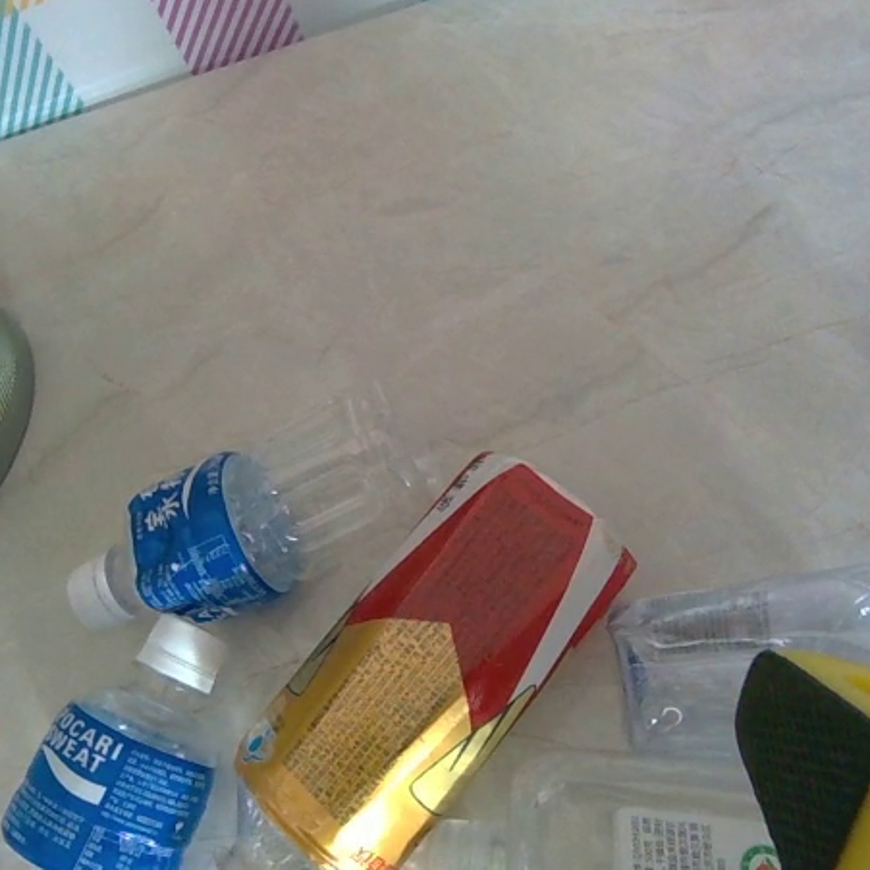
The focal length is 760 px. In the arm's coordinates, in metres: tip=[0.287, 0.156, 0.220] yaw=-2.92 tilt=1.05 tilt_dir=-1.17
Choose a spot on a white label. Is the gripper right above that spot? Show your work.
White label: pixel (654, 840)
Spot straight below the gripper: (521, 804)
Error right in the picture ≈ 0.034 m
Error up in the picture ≈ -0.011 m
Picture right, in the arm's axes = (cos(yaw), sin(yaw)) = (cos(-2.92), sin(-2.92)) = (-0.976, -0.220)
Picture up, in the arm's axes = (-sin(yaw), cos(yaw)) = (0.220, -0.976)
Move = error right · picture right + error up · picture up = 0.034 · (-0.976, -0.220) + (-0.011) · (0.220, -0.976) = (-0.036, 0.003) m
Goal = tip + move = (0.287, 0.156) + (-0.036, 0.003) = (0.251, 0.159) m
Length of the move = √((-0.036)² + 0.003²) = 0.036 m
Lined up (within 0.02 m)? 0.036 ≥ 0.02, so no
